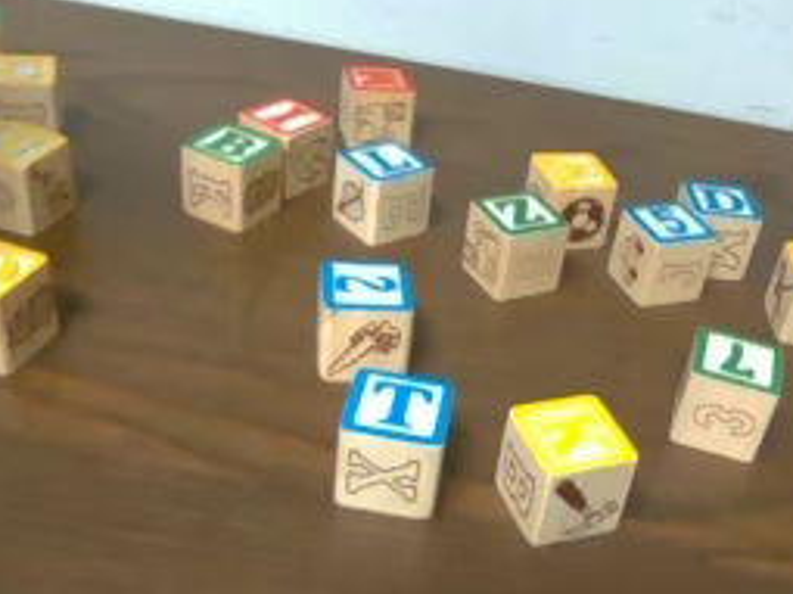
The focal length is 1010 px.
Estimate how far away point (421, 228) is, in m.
0.424
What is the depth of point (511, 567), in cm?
28.9
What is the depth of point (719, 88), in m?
0.564
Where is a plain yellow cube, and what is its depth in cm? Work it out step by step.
Location: (567, 461)
Opposite edges: (495, 480), (639, 456)
Apparent size = √((639 − 495)² + (480 − 456)²) = 146 px
Physical size ≈ 4.4 cm
Distance = focal length × physical size ÷ apparent size = 1010 × 4.4 ÷ 146 = 30.4 cm
